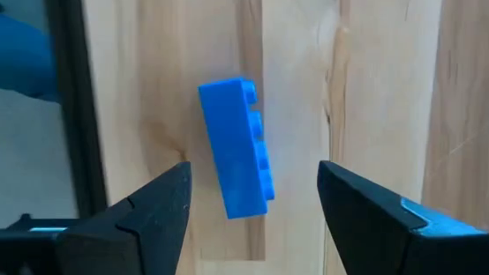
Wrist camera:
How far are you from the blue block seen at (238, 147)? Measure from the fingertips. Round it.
approx 2 cm

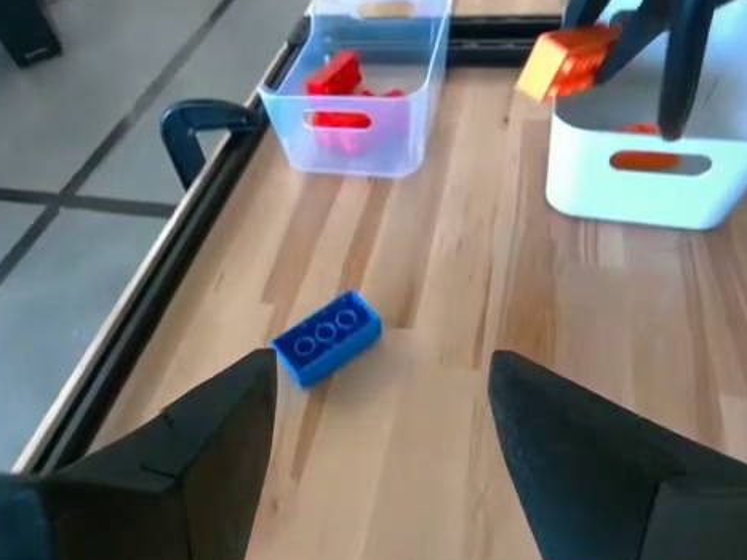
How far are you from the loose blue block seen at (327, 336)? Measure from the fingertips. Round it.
approx 23 cm

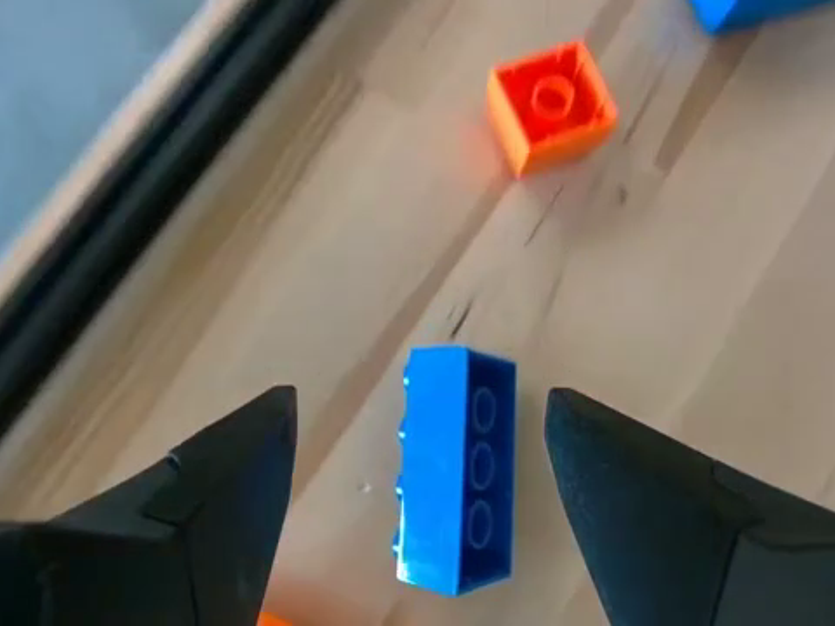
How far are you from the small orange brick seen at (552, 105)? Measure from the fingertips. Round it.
approx 13 cm

